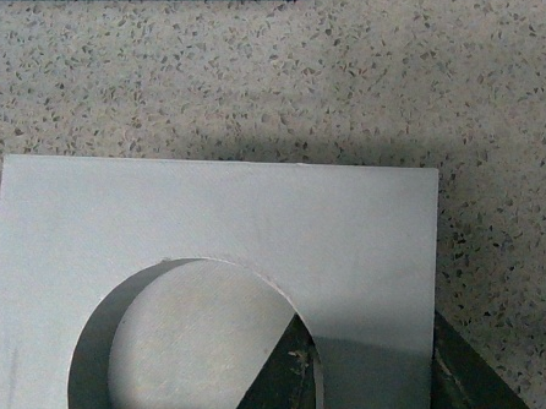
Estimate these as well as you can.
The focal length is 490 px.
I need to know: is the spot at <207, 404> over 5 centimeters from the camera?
Yep.
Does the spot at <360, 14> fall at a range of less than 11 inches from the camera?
Yep.
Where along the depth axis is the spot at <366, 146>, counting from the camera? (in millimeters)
172 millimeters.
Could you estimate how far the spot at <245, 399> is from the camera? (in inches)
2.8 inches.
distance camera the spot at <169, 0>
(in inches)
7.6 inches.
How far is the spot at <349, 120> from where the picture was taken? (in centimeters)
17.5 centimeters.
